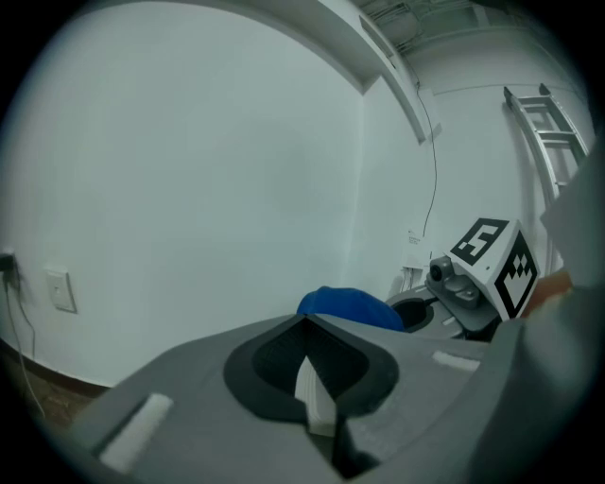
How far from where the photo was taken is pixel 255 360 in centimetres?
5.1

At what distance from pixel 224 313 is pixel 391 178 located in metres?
0.80

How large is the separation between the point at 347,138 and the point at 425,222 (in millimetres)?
727

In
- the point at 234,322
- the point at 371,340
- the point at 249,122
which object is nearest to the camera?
the point at 371,340

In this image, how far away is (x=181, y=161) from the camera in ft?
0.70

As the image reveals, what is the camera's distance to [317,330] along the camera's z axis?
0.09 metres

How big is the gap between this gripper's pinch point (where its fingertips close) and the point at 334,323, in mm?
23

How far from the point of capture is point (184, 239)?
0.787ft

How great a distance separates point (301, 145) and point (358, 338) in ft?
1.45

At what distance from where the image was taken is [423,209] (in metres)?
0.75

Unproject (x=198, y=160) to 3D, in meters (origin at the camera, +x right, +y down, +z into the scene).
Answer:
(-0.217, -0.169, 0.233)

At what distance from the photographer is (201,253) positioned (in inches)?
10.35

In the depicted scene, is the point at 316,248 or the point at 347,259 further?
the point at 347,259

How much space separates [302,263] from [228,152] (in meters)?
0.34

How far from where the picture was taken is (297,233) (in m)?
0.39

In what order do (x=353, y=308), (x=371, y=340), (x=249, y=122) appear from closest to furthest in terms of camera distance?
1. (x=371, y=340)
2. (x=353, y=308)
3. (x=249, y=122)

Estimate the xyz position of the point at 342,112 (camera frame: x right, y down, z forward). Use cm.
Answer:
(15.3, -50.1, 43.3)

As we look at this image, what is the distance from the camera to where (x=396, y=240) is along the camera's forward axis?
61.1 cm

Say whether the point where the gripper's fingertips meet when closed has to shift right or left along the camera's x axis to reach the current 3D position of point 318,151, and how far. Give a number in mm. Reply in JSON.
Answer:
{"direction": "right", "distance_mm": 37}

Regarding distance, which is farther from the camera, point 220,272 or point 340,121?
point 340,121

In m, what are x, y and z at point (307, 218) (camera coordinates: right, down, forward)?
(0.012, -0.065, 0.408)

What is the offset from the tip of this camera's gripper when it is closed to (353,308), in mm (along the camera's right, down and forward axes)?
(36, 6, 6)

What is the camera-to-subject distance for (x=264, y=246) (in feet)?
1.13

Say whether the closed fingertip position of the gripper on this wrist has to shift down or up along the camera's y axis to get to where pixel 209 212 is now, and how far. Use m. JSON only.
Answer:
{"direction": "up", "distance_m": 0.115}

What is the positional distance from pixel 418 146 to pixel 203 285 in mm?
1391

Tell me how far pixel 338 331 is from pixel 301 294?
366mm

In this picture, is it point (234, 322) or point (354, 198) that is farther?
point (354, 198)
